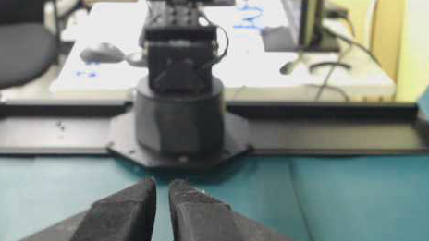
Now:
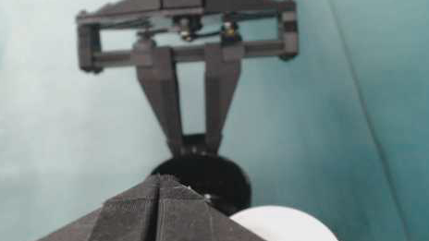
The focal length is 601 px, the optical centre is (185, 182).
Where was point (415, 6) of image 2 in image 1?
[380, 220]
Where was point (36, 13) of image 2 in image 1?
[37, 206]
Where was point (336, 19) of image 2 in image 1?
[309, 227]
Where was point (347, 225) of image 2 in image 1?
out of view
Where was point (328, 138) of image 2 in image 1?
out of view
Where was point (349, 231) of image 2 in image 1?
out of view
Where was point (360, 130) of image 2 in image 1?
out of view
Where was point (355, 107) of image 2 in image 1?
out of view
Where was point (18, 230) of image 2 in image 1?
out of view
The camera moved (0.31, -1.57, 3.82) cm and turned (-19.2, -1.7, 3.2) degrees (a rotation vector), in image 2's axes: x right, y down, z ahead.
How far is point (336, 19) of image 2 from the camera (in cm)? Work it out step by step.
In image 1: (309, 227)
Lens distortion: small
Without the rotation = (309, 227) rotated by (19.2, 1.7, -3.2) degrees = (329, 14)
Shift in x = 329 − 336 = -7 px, too small to triangulate
Depth by eye ≈ 61.3 cm
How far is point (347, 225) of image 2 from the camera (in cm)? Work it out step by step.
In image 1: out of view, so can't triangulate
Depth by eye ≈ 44.2 cm
